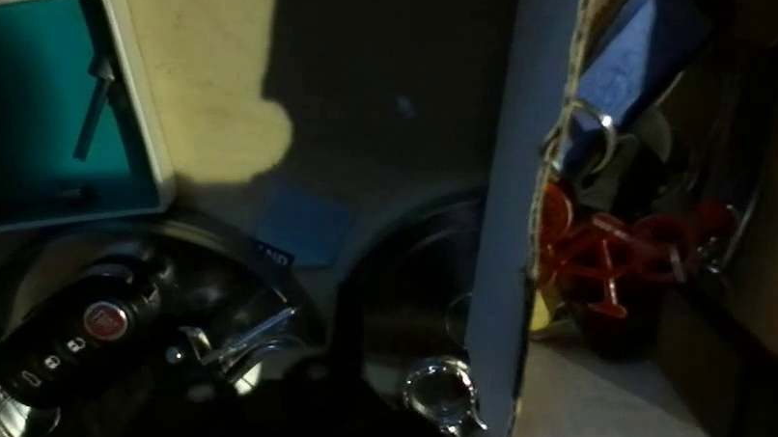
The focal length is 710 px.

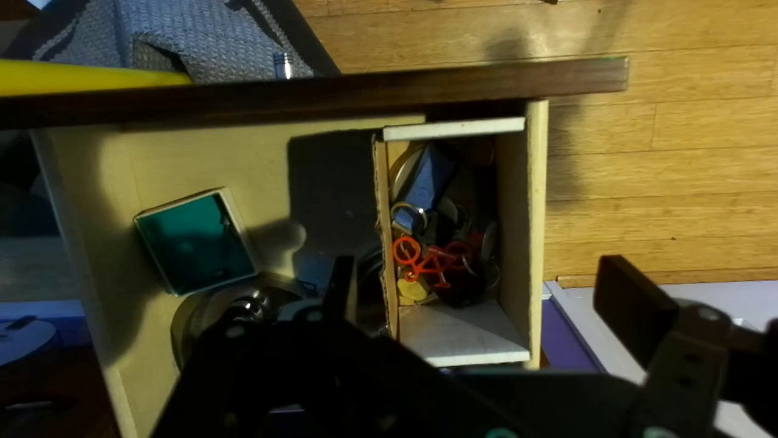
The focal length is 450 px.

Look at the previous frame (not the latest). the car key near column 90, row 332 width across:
34mm.
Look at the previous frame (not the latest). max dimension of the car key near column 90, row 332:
76mm.
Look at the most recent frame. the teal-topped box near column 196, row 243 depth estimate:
345mm.
